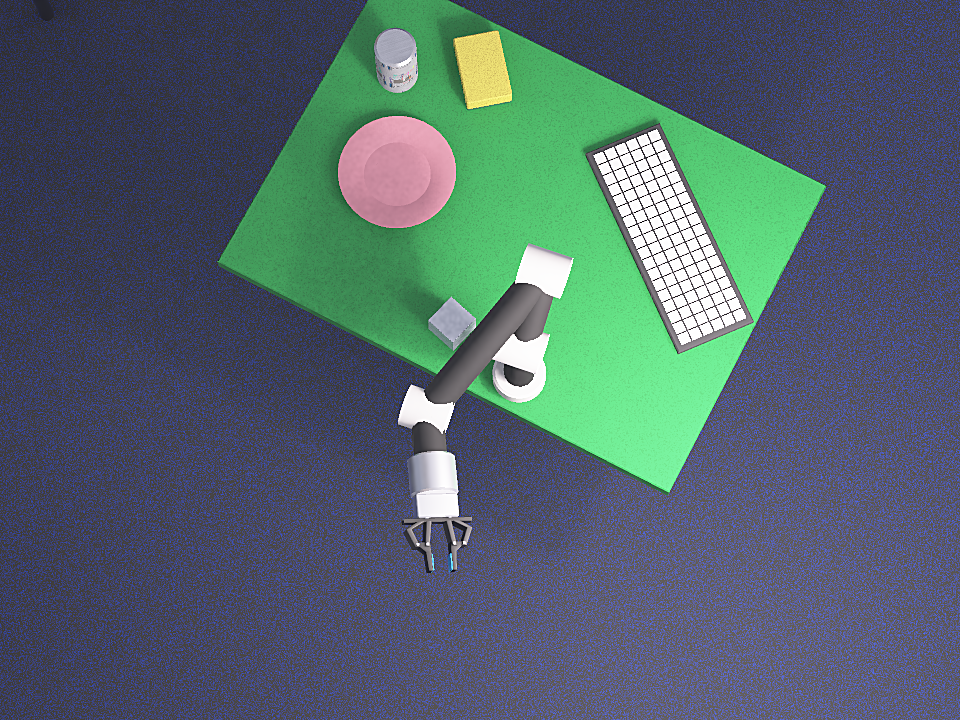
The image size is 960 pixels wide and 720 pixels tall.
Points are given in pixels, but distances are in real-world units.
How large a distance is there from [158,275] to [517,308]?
1.234m

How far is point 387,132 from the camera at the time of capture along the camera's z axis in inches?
151.19

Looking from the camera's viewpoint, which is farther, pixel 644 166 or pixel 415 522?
pixel 644 166

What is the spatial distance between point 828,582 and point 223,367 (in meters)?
1.191

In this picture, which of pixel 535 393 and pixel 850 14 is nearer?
pixel 535 393

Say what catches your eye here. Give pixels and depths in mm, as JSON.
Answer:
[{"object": "block", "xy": [452, 323], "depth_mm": 3719}, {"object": "plate", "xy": [397, 172], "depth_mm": 3830}]

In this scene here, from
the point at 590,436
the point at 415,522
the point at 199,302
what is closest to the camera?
the point at 415,522

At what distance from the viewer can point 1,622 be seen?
4381mm

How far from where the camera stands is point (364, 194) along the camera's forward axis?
12.523ft

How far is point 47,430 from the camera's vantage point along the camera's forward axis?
14.664 ft

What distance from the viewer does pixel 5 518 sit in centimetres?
442.9

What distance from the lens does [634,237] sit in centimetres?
379.4

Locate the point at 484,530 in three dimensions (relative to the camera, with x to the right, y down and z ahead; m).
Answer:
(0.008, 0.314, 4.424)

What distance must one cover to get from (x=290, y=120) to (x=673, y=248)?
3.632ft

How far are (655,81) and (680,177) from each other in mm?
859

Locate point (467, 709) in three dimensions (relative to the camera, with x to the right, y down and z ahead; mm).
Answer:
(-23, 632, 4343)

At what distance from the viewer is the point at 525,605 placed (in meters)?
4.390

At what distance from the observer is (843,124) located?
15.155ft
